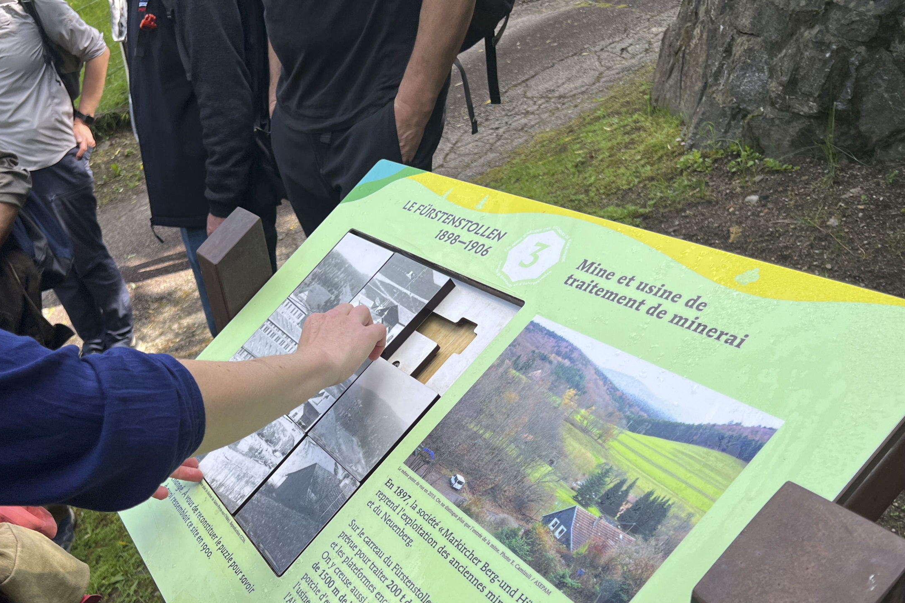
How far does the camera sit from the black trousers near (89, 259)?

About 404 cm.

